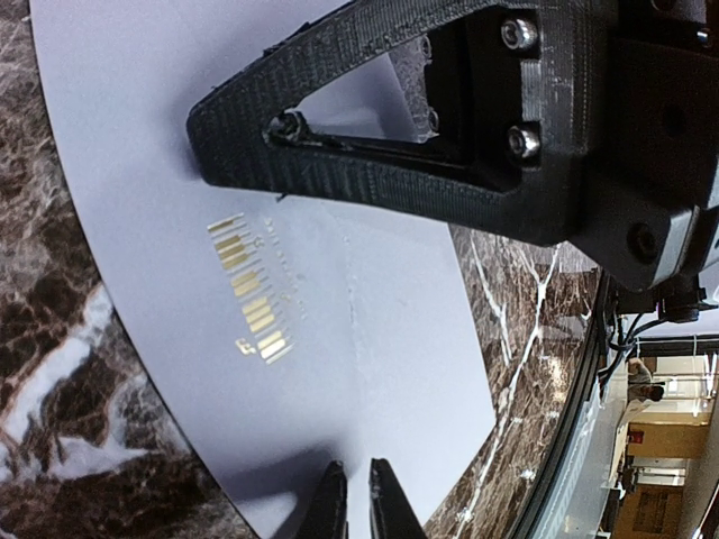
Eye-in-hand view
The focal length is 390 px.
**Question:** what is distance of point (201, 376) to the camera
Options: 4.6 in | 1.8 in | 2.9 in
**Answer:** 2.9 in

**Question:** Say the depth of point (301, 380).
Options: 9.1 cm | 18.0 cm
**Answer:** 9.1 cm

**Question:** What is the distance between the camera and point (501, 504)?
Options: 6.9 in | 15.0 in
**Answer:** 6.9 in

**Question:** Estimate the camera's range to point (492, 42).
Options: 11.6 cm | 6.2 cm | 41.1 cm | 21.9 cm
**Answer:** 6.2 cm

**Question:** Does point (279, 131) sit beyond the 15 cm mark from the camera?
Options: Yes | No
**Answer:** No

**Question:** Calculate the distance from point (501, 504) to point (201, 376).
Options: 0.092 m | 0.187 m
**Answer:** 0.187 m

